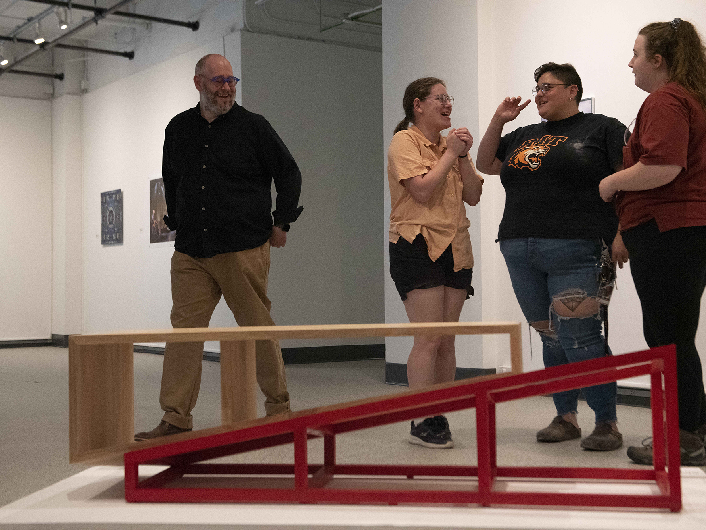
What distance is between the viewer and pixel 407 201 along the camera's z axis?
298cm

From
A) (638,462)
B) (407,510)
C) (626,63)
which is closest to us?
(407,510)

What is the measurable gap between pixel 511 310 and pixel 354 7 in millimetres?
4122

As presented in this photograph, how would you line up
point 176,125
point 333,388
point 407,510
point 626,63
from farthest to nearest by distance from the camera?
1. point 333,388
2. point 626,63
3. point 176,125
4. point 407,510

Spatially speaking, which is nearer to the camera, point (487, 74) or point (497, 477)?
point (497, 477)

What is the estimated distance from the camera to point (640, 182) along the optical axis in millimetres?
2409

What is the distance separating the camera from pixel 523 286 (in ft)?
9.61

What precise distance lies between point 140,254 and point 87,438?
676cm

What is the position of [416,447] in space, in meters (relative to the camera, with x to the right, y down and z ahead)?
(0.25, 0.70, 3.00)

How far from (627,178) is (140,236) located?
6.83 m

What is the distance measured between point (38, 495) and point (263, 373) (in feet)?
3.83

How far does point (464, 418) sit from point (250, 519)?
210 centimetres

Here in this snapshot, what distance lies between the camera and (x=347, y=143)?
24.1ft

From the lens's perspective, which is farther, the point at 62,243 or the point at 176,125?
the point at 62,243

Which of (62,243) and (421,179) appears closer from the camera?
(421,179)

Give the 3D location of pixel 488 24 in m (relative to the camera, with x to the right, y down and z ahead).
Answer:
(0.84, -1.48, 4.76)

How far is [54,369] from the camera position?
6780 millimetres

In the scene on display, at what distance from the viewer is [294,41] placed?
713cm

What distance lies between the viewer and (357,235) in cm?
742

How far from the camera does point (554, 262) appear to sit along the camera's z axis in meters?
2.78

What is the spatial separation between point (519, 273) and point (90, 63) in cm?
810

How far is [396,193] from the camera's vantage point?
9.83 feet

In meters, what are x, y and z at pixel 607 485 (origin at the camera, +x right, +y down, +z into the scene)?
(0.64, 0.55, 1.94)
